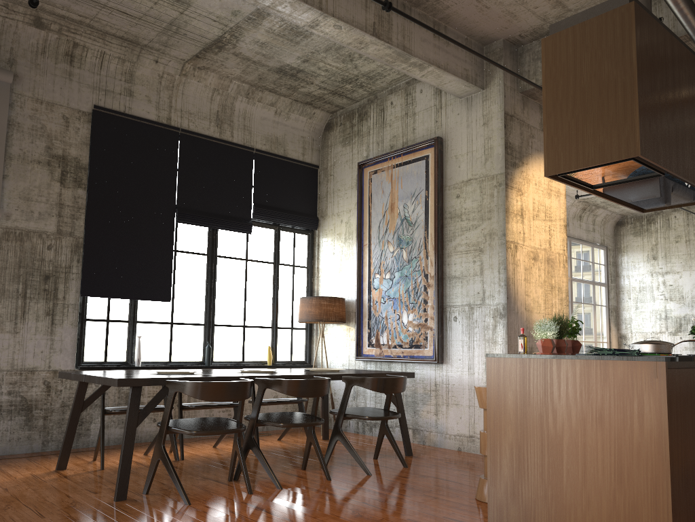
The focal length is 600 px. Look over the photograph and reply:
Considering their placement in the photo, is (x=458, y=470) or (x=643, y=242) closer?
(x=458, y=470)

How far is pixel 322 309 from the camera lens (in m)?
9.04

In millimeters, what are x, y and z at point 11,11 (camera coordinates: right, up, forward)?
(-3995, 3194, 7147)

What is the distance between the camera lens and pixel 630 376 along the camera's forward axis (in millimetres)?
3632

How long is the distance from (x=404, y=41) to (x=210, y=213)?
12.4ft

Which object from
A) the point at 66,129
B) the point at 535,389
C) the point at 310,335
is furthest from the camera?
the point at 310,335

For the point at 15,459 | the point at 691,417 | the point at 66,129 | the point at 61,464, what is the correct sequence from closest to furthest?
the point at 691,417, the point at 61,464, the point at 15,459, the point at 66,129

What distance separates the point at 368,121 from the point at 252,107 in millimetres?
1848

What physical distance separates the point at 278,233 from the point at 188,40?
126 inches

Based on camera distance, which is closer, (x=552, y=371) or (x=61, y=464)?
(x=552, y=371)

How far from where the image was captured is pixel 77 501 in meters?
4.95

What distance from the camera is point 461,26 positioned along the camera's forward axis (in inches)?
295

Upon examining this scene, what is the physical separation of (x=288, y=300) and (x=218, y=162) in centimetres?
246

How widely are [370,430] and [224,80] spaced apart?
18.6ft

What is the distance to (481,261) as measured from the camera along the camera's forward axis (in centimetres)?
772

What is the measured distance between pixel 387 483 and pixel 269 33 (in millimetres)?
5633

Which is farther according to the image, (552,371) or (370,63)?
(370,63)

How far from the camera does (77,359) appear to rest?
7.60 m

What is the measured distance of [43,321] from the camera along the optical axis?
23.9 ft

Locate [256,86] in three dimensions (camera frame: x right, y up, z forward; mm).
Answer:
(-1396, 2981, 9269)

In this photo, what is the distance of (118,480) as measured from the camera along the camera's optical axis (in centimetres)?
500

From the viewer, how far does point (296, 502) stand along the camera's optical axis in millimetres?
5012

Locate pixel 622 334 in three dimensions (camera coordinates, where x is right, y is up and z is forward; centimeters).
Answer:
(795, -157, 1738)
